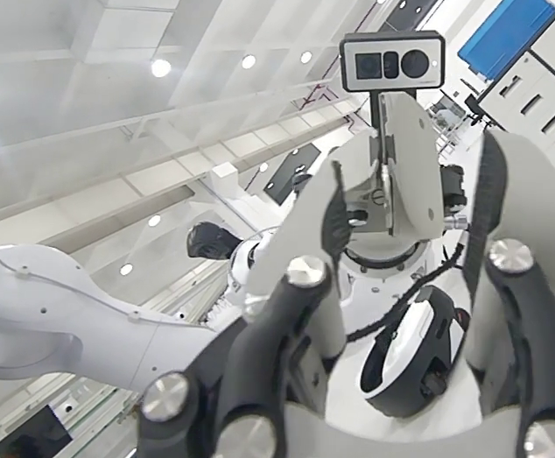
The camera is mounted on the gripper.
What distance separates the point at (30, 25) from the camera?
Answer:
409.4 cm
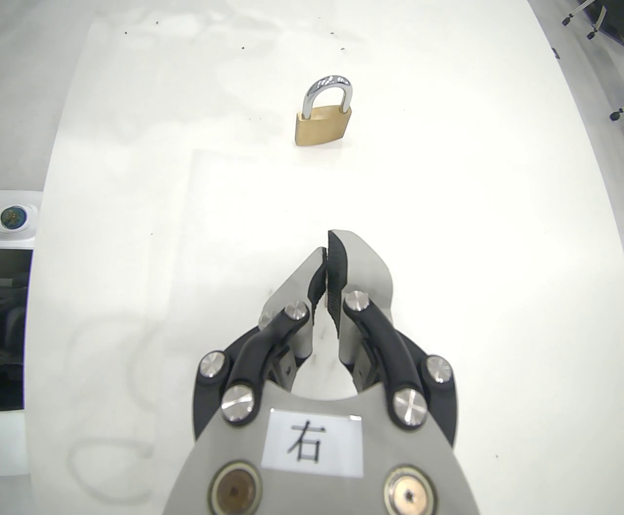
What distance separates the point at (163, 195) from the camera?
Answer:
17.9 cm
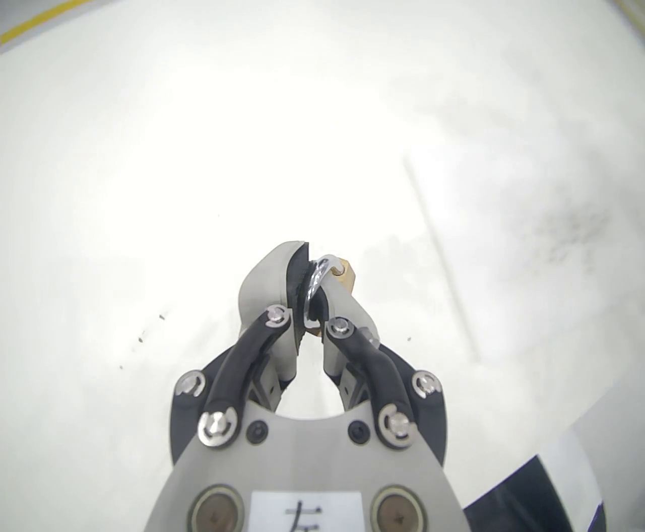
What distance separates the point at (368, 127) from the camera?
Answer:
22.1 cm
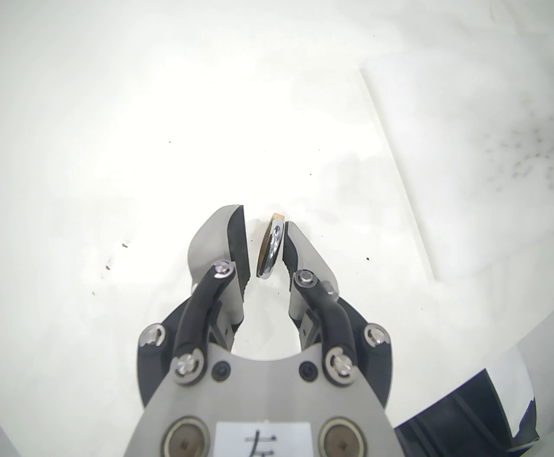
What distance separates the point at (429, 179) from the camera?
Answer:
17.1 cm
